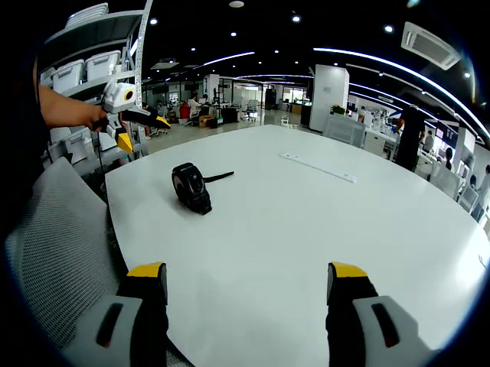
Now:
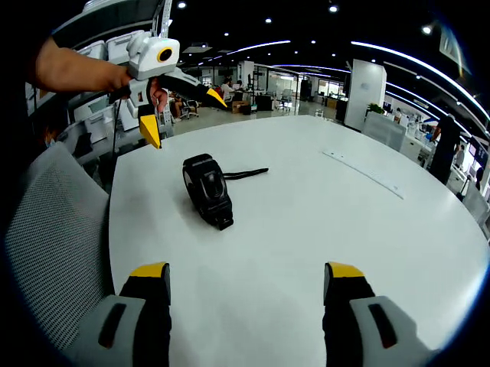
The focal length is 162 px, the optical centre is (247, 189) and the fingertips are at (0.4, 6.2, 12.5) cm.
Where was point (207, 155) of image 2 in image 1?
[189, 163]
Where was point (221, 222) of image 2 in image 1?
[203, 209]
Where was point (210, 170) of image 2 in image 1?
[193, 172]
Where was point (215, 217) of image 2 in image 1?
[199, 205]
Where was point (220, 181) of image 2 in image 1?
[200, 179]
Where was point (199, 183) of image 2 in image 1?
[186, 182]
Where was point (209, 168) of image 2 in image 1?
[192, 171]
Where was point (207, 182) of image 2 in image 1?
[191, 180]
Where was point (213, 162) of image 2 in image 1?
[194, 167]
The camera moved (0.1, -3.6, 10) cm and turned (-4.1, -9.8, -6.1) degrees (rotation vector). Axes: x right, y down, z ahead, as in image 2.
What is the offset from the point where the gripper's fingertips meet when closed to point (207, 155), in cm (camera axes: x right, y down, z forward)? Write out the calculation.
Same point in image 1: (189, 163)
Lens distortion: too large to triangulate
Depth: about 22.0 cm
Right of the camera: about -5.7 cm
Down from the camera: about -4.8 cm
From the fingertips = (right, down, depth) - fingertips = (-5.7, -4.8, 22.0) - (0.4, 6.2, 12.5) = (-6.1, -11.0, 9.5) cm
Between the fingers? no
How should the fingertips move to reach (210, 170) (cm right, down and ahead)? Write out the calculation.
Same point in image 1: (193, 172)
Lens distortion: too large to triangulate
Depth: about 20.3 cm
Right of the camera = (x - centre x) * depth / focal length = (210 - 247) * 20.3 / 162 = -4.6 cm
Down from the camera = (y - centre y) * depth / focal length = (170 - 189) * 20.3 / 162 = -2.4 cm
From the fingertips = (right, down, depth) - fingertips = (-4.6, -2.4, 20.3) - (0.4, 6.2, 12.5) = (-5.0, -8.6, 7.8) cm
Between the fingers? no
